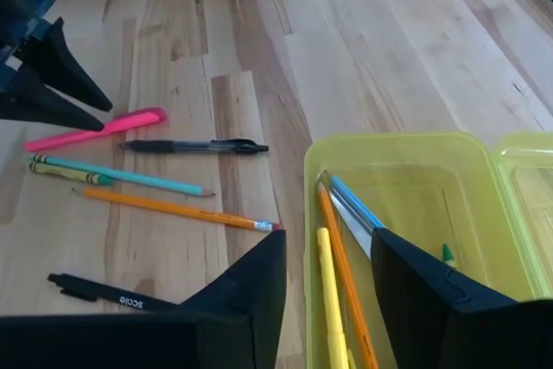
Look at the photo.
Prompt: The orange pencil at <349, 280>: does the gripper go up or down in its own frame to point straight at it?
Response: down

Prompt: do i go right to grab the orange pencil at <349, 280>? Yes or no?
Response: yes

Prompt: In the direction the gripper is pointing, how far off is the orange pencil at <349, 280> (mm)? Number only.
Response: 102

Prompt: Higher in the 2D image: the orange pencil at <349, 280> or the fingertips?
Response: the fingertips

